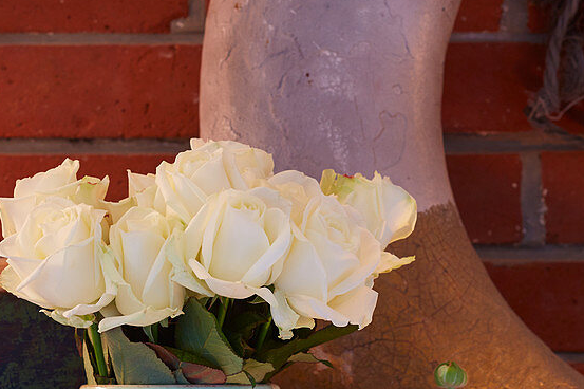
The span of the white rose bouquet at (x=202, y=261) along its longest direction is 24.1 cm.
